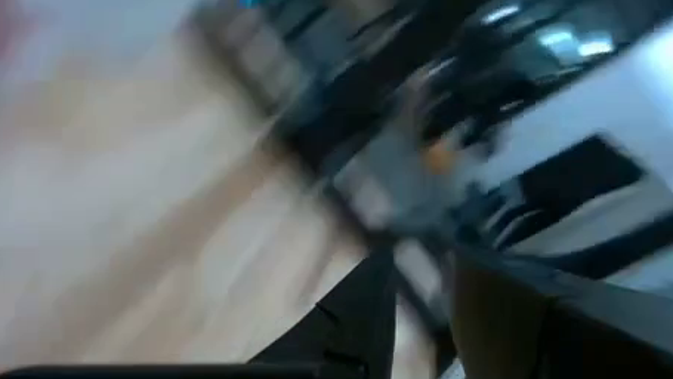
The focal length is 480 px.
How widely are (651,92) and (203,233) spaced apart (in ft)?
9.709

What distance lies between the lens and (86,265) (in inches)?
11.78

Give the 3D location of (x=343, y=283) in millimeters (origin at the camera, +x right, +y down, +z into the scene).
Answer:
(1, 16, 83)

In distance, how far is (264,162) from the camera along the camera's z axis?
52.4 centimetres

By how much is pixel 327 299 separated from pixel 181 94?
41.1cm

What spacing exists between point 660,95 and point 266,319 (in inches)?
116.38

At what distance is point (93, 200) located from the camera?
1.060 feet

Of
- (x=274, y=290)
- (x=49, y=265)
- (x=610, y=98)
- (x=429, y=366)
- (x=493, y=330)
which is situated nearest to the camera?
(x=493, y=330)

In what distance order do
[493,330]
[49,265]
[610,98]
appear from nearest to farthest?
[493,330] → [49,265] → [610,98]

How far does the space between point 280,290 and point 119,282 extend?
16.0cm

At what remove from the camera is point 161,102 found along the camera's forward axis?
42.2 centimetres

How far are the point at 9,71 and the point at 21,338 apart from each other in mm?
166

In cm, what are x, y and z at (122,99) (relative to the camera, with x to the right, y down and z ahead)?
(-16.6, -6.9, 38.3)

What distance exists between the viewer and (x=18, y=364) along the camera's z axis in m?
0.246

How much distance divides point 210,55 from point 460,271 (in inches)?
19.12

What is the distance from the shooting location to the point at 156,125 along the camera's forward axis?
1.324 feet

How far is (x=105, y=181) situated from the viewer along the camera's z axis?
337mm

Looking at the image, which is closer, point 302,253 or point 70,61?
point 70,61

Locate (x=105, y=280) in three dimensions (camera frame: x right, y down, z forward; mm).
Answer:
(-141, 56, 305)

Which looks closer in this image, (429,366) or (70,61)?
(70,61)

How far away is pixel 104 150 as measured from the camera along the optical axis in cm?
34.8

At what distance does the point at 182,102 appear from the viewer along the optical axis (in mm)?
446
